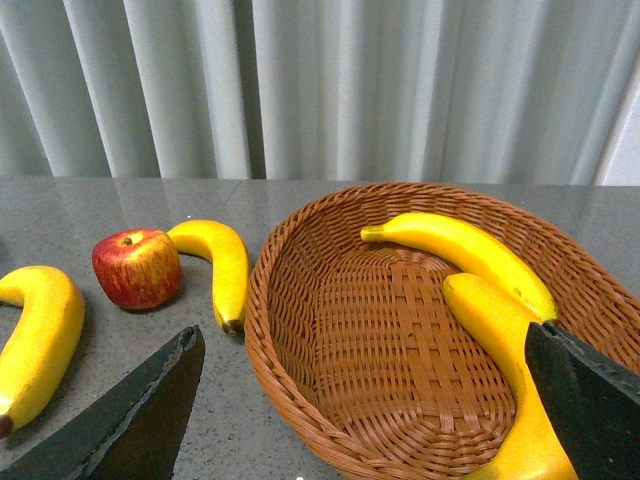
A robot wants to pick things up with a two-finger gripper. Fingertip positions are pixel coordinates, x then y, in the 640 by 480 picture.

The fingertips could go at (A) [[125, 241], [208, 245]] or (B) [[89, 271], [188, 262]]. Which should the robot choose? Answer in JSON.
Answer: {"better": "B", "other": "misses"}

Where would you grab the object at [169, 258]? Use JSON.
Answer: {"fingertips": [[88, 281], [186, 264]]}

